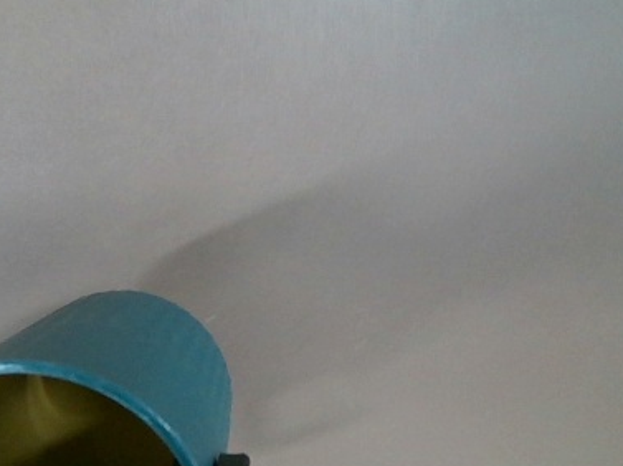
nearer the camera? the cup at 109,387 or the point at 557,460 the cup at 109,387
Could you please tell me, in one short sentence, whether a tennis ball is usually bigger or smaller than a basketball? A tennis ball is usually much smaller than a basketball.
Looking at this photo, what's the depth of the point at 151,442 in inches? approx. 8.2 in
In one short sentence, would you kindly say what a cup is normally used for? A cup is normally used for holding drinks.
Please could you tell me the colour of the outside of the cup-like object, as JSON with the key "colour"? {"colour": "blue"}
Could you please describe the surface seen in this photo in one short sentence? It is a plain, smooth, light grey surface with a soft shadow across it.
